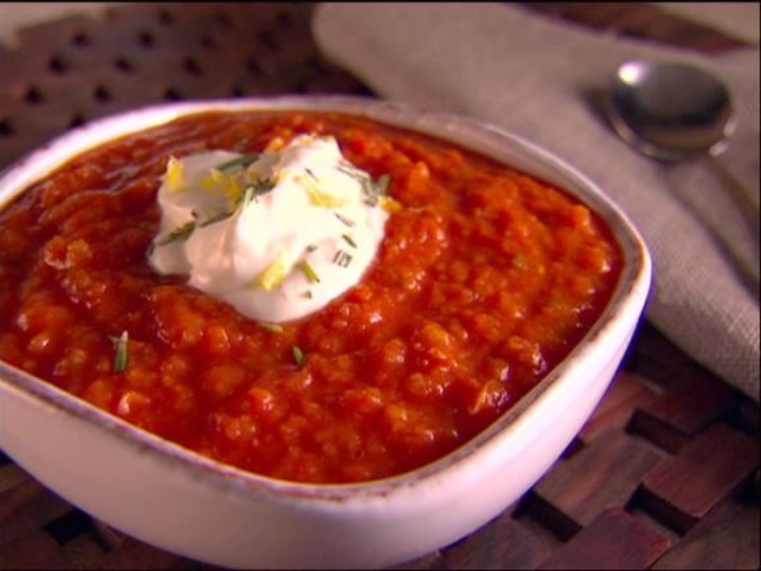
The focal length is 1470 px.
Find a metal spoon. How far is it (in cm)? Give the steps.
Location: (680, 123)
Edges: (630, 63), (756, 288)
Size in pixels = √((756 − 630)² + (288 − 63)²) = 258 px
True size ≈ 7.4 cm
Distance from the camera = focal length × true size / size in pixels = 1470 × 7.4 / 258 = 42.2 cm
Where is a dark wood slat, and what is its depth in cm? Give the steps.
Location: (597, 476)
Edges: (550, 503), (651, 445)
Size in pixels = √((651 − 550)² + (503 − 445)²) = 116 px
True size ≈ 2.6 cm
Distance from the camera = focal length × true size / size in pixels = 1470 × 2.6 / 116 = 32.9 cm
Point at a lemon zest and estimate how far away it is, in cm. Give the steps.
Location: (320, 194)
Edges: (294, 178), (341, 207)
Size in pixels = √((341 − 294)² + (207 − 178)²) = 55 px
True size ≈ 1.2 cm
Distance from the camera = focal length × true size / size in pixels = 1470 × 1.2 / 55 = 32.1 cm
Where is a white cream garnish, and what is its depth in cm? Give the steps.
Location: (270, 227)
Edges: (160, 229), (383, 224)
Size in pixels = √((383 − 160)² + (229 − 224)²) = 223 px
True size ≈ 4.8 cm
Distance from the camera = focal length × true size / size in pixels = 1470 × 4.8 / 223 = 31.6 cm
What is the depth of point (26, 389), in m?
0.28
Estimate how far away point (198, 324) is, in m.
0.30
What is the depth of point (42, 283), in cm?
31.8
